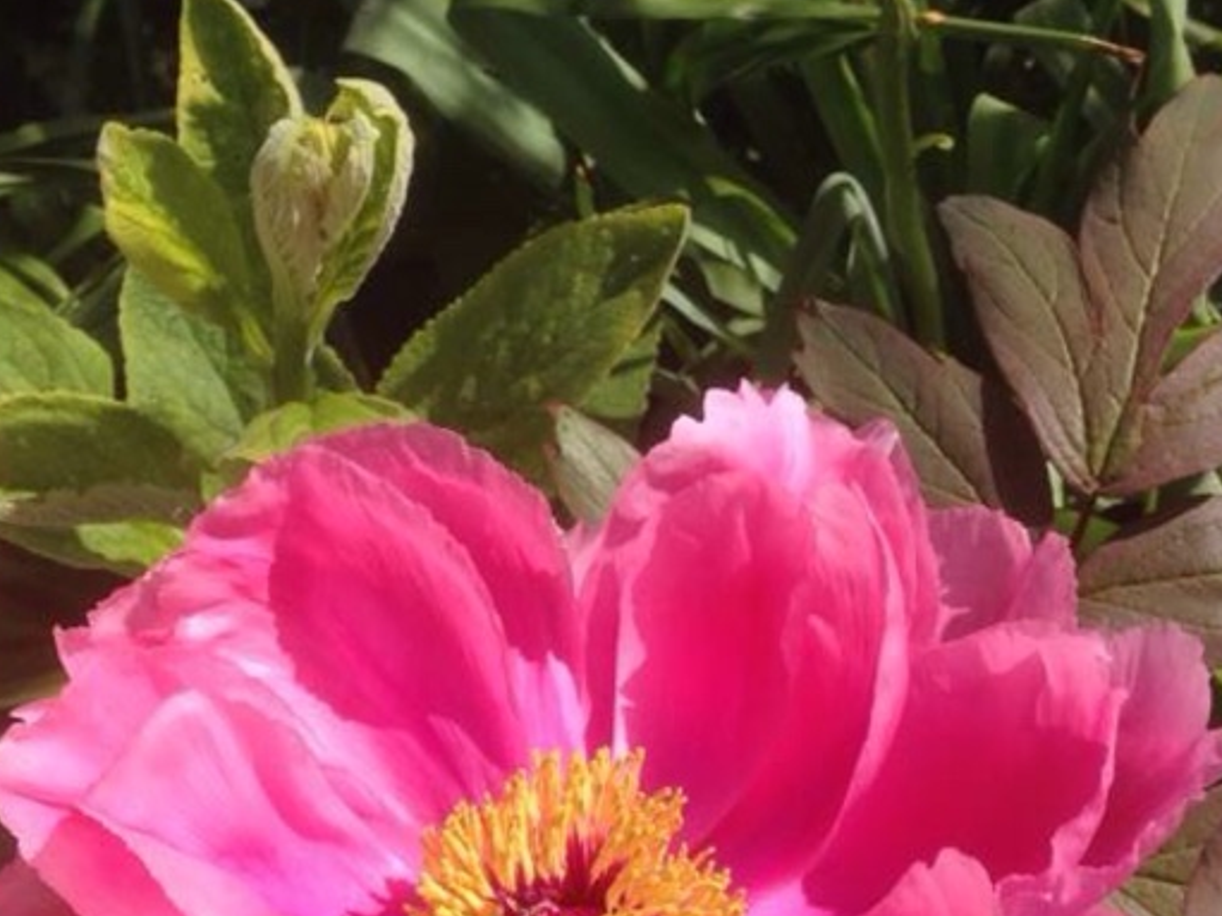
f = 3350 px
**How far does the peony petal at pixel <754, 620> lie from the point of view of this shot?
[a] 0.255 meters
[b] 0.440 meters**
b

